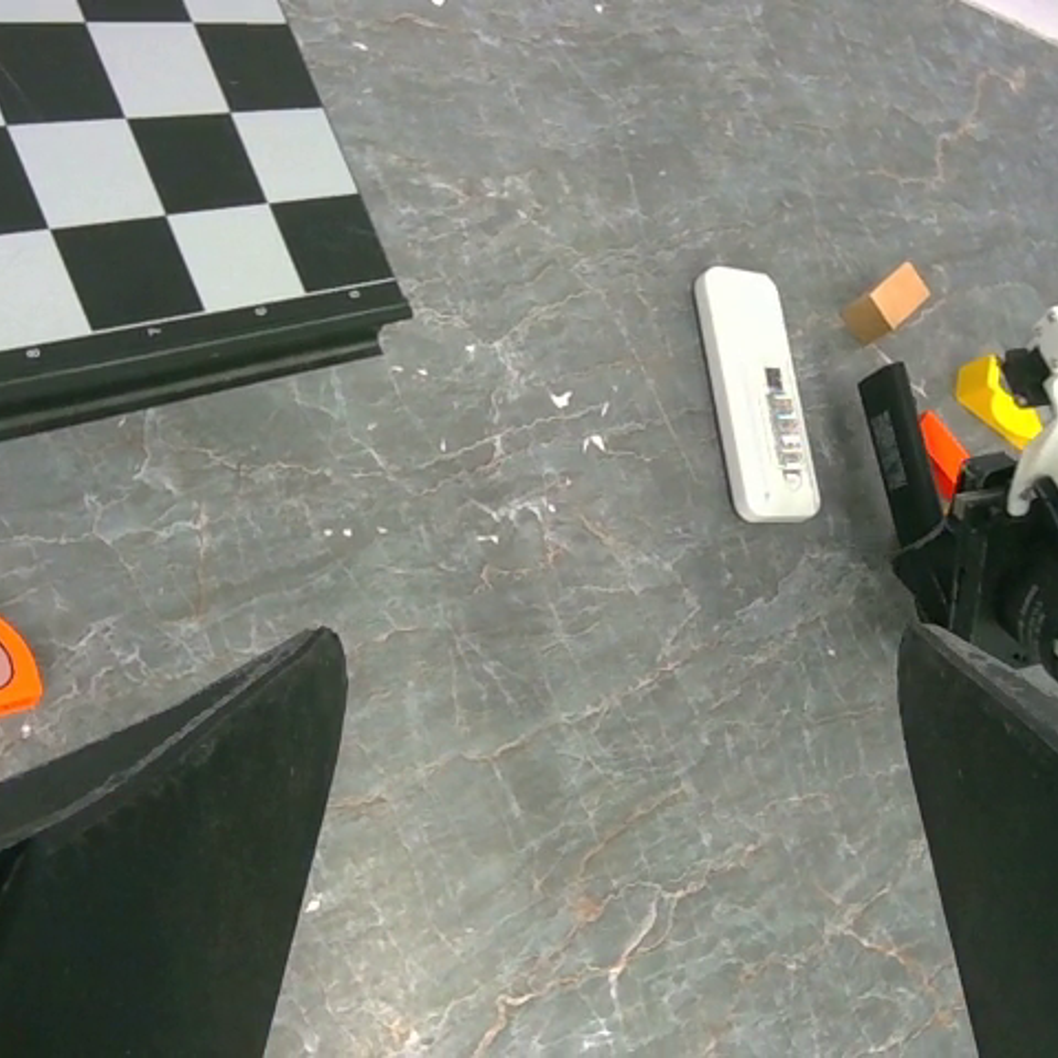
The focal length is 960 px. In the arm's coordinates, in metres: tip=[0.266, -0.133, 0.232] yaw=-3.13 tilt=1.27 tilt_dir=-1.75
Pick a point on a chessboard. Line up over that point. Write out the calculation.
Chessboard: at (76, 159)
Where the gripper would land: (287, 769)
Gap right in the image ≈ -0.097 m
Gap up in the image ≈ 0.182 m
Image right, in the arm's axes = (cos(yaw), sin(yaw)) = (cos(-3.13), sin(-3.13)) = (-1.000, -0.012)
Image up, in the arm's axes = (-sin(yaw), cos(yaw)) = (0.012, -1.000)
Move = gap right · image right + gap up · image up = -0.097 · (-1.000, -0.012) + 0.182 · (0.012, -1.000) = (0.099, -0.181) m
New position = tip + move = (0.266, -0.133) + (0.099, -0.181) = (0.365, -0.314) m
Distance to move = √(0.099² + (-0.181)²) = 0.206 m
Lined up to begin with (within 0.02 m)? 0.206 ≥ 0.02, so no
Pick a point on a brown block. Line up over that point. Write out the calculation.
Brown block: at (887, 307)
Where the gripper would land: (287, 769)
Gap right in the image ≈ 0.290 m
Gap up in the image ≈ 0.261 m
Image right, in the arm's axes = (cos(yaw), sin(yaw)) = (cos(-3.13), sin(-3.13)) = (-1.000, -0.012)
Image up, in the arm's axes = (-sin(yaw), cos(yaw)) = (0.012, -1.000)
Move = gap right · image right + gap up · image up = 0.290 · (-1.000, -0.012) + 0.261 · (0.012, -1.000) = (-0.287, -0.264) m
New position = tip + move = (0.266, -0.133) + (-0.287, -0.264) = (-0.021, -0.397) m
Distance to move = √((-0.287)² + (-0.264)²) = 0.390 m
Lined up to begin with (within 0.02 m)? 0.390 ≥ 0.02, so no
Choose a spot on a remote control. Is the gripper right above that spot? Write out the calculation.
Remote control: at (737, 296)
Where the gripper would land: (287, 769)
Gap right in the image ≈ 0.188 m
Gap up in the image ≈ 0.237 m
Image right, in the arm's axes = (cos(yaw), sin(yaw)) = (cos(-3.13), sin(-3.13)) = (-1.000, -0.012)
Image up, in the arm's axes = (-sin(yaw), cos(yaw)) = (0.012, -1.000)
Move = gap right · image right + gap up · image up = 0.188 · (-1.000, -0.012) + 0.237 · (0.012, -1.000) = (-0.185, -0.239) m
New position = tip + move = (0.266, -0.133) + (-0.185, -0.239) = (0.081, -0.372) m
Distance to move = √((-0.185)² + (-0.239)²) = 0.302 m
Lined up (within 0.02 m)? 0.302 ≥ 0.02, so no
